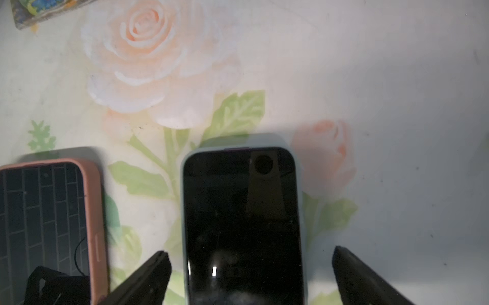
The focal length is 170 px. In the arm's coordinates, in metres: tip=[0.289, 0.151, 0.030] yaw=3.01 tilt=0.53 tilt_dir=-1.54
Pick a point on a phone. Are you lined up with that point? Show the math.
Phone: pixel (243, 236)
Spot straight below the gripper: (249, 250)
Error right in the image ~ -0.003 m
Error up in the image ~ 0.008 m
Image right, in the arm's axes = (cos(yaw), sin(yaw)) = (cos(3.01), sin(3.01)) = (-0.991, 0.131)
Image up, in the arm's axes = (-sin(yaw), cos(yaw)) = (-0.131, -0.991)
Move = error right * image right + error up * image up = -0.003 * (-0.991, 0.131) + 0.008 * (-0.131, -0.991) = (0.002, -0.008) m
Target = tip + move = (0.289, 0.151) + (0.002, -0.008) = (0.291, 0.143) m
Distance to move = sqrt(0.002**2 + (-0.008)**2) = 0.008 m
Lined up (within 0.02 m)? 0.008 < 0.02, so yes
